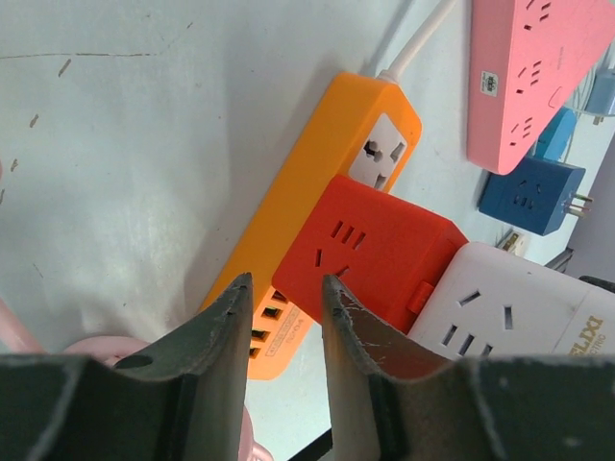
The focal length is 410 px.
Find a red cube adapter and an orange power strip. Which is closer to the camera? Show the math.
Red cube adapter: at (371, 239), depth ≈ 16.6 cm
Orange power strip: at (363, 98), depth ≈ 19.3 cm
Compare the depths: 16.6 < 19.3
Closer: red cube adapter
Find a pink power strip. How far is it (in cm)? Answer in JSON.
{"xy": [541, 38], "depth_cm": 26.0}
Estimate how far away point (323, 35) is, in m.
0.19
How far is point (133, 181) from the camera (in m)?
0.16
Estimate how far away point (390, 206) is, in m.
0.17
